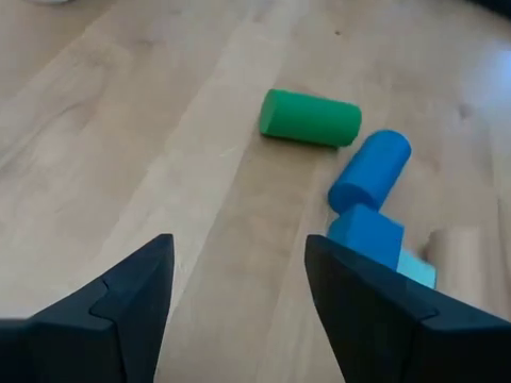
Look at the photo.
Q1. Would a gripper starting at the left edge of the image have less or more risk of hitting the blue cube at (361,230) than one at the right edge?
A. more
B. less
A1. B

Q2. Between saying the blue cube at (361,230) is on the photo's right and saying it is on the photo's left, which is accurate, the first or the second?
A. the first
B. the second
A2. A

